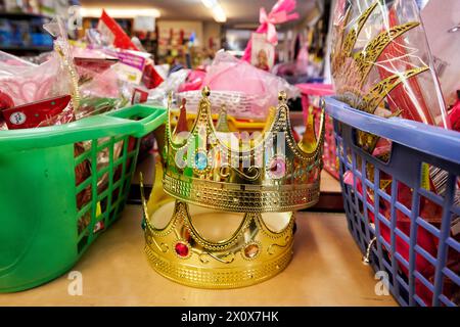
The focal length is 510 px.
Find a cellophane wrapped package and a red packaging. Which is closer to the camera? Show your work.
Cellophane wrapped package: pixel (240, 88), depth ~ 103.3 cm
Red packaging: pixel (115, 33), depth ~ 113.8 cm
Compare the depths: 103.3 < 113.8
Closer: cellophane wrapped package
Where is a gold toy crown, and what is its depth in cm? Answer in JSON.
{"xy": [243, 165], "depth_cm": 68.6}
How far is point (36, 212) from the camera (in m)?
0.667
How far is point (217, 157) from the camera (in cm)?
69.1
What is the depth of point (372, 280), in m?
0.732
